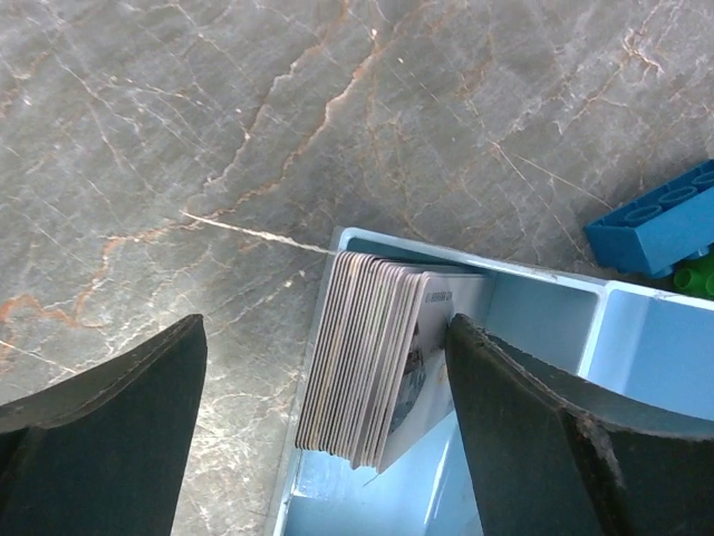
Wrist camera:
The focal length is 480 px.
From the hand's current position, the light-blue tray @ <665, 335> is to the right.
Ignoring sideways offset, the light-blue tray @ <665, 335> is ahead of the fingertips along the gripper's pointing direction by 1 inch.
